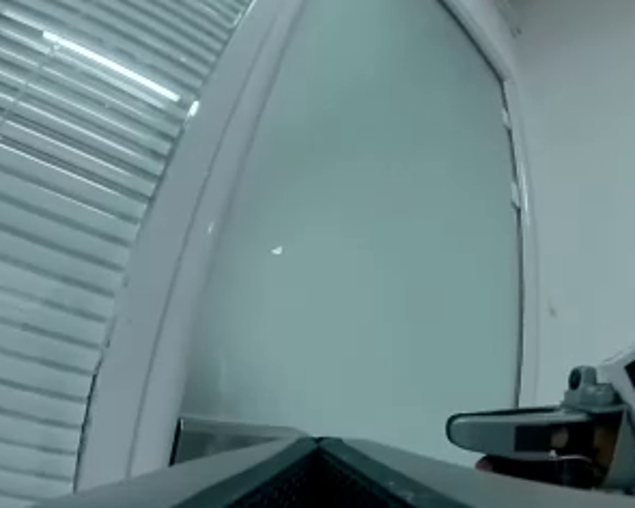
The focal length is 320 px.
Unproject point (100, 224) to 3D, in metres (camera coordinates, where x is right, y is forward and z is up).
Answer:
(-0.173, 0.230, 0.026)

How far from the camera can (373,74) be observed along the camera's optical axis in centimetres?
56.7

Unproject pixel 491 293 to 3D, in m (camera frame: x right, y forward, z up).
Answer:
(0.422, 0.730, -0.091)

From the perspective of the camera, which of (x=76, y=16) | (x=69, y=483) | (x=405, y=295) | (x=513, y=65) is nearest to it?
(x=69, y=483)

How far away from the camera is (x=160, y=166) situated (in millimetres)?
267

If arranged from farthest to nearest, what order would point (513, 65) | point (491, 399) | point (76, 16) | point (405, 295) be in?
point (513, 65) → point (491, 399) → point (405, 295) → point (76, 16)

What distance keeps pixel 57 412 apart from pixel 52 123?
0.231 m

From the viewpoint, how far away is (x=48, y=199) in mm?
209

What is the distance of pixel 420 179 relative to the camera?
60.1 centimetres

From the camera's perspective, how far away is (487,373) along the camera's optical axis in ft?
2.199

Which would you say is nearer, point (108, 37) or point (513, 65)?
point (108, 37)

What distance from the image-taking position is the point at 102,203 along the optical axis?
0.768 feet

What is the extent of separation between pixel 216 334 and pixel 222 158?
17.5 cm

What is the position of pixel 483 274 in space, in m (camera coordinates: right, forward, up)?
(0.389, 0.717, -0.043)

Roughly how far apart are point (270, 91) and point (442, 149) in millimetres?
438

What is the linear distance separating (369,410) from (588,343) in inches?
33.79

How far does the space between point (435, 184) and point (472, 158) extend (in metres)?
0.239

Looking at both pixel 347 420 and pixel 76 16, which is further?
pixel 347 420

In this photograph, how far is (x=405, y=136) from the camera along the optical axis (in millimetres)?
596

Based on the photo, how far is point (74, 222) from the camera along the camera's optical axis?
0.219 m

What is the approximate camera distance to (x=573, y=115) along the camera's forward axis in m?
1.111

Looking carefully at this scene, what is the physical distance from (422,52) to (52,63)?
0.775 metres

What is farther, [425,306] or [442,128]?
[442,128]
